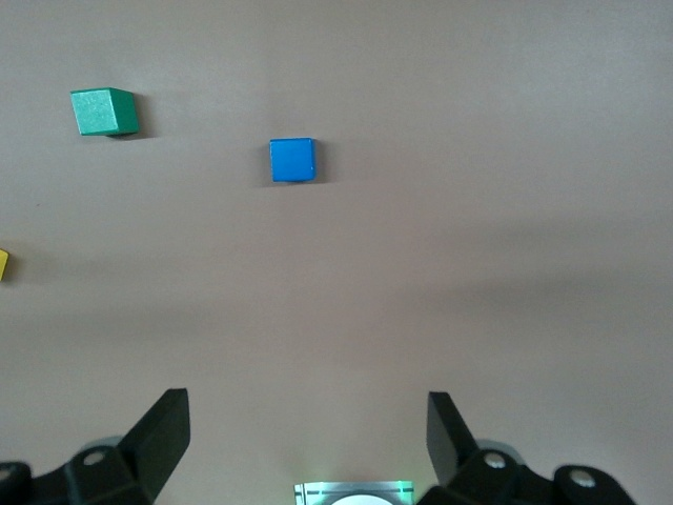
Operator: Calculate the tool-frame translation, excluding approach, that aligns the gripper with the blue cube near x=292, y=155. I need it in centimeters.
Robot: left: 4.1 centimeters / up: 14.0 centimeters
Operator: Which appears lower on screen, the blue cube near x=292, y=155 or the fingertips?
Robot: the fingertips
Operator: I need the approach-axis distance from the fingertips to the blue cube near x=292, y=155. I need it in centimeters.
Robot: approx. 34.3 centimeters
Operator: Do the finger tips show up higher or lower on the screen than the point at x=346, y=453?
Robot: higher
